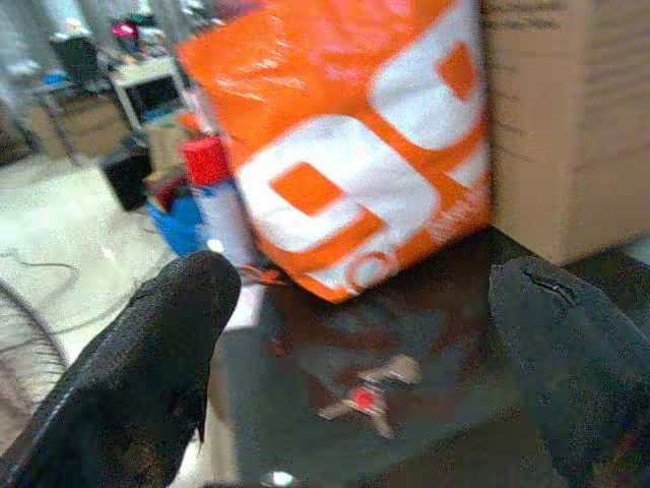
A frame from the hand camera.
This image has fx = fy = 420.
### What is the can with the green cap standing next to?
The can's cap is actually red, and it stands next to the big shopping bag.

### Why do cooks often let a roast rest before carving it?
Resting helps the meat keep its juices, so less runs out when it is carved.

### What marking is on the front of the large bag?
It has large, rounded white shapes like a logo or lettering printed on an orange background.

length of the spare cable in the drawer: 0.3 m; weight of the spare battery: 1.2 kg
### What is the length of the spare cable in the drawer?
The spare cable in the drawer is 0.3 m long.

### Checking: how far is the spot at 365,400 from my camera right now?
38.6 centimetres.

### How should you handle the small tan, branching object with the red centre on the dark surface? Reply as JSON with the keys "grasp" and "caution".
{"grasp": "close the fingers gently around its middle from above", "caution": "use light force, as its thin arms may bend or snap"}

